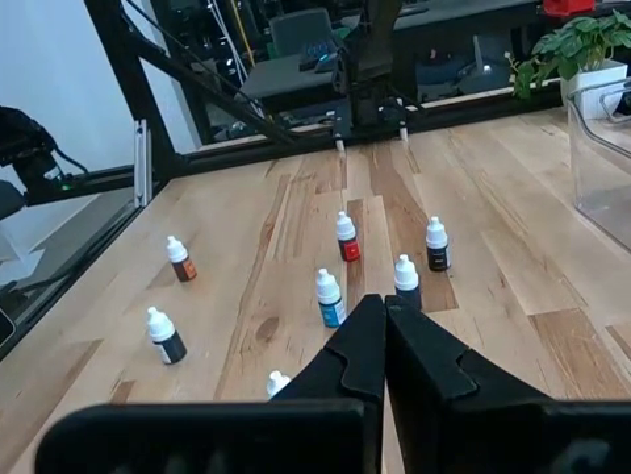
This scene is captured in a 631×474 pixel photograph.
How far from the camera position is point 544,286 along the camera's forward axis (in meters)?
0.322

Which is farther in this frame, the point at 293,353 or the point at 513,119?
the point at 513,119

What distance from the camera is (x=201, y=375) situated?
326mm

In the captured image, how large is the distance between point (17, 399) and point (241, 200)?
350mm

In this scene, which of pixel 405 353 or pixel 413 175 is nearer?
pixel 405 353

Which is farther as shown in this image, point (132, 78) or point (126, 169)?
point (126, 169)

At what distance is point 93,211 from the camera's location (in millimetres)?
734

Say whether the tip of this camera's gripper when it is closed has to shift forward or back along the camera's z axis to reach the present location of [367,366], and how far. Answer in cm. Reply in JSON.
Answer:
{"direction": "back", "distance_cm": 4.0}

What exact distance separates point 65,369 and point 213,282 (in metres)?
0.144

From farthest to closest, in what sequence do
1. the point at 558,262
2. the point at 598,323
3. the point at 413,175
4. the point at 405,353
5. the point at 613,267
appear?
the point at 413,175
the point at 558,262
the point at 613,267
the point at 598,323
the point at 405,353

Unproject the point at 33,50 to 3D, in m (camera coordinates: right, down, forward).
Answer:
(-1.557, -1.029, 2.452)

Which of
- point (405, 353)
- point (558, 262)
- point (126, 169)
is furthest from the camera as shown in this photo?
point (126, 169)

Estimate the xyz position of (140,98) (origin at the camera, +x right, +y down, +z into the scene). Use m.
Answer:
(-0.278, -0.220, 0.697)

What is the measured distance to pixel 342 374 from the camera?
2.58 inches

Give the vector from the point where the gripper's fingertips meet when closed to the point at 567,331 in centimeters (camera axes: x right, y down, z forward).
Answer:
(15.4, 4.5, 17.2)

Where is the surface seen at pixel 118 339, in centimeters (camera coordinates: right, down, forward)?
(-17.4, 9.1, 39.1)

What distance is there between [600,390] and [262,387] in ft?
0.694

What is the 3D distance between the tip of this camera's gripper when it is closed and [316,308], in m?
0.261

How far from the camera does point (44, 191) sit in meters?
0.769

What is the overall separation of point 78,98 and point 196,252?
2691mm

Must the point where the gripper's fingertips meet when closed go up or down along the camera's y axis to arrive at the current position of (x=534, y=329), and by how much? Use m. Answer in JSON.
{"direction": "down", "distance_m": 0.045}

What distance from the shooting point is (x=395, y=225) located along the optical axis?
45.8cm

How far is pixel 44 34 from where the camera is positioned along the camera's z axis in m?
2.510

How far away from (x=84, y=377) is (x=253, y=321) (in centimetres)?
14.0

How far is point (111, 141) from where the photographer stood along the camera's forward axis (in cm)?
290.3

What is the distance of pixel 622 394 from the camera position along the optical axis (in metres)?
0.232

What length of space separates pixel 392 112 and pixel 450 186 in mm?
247
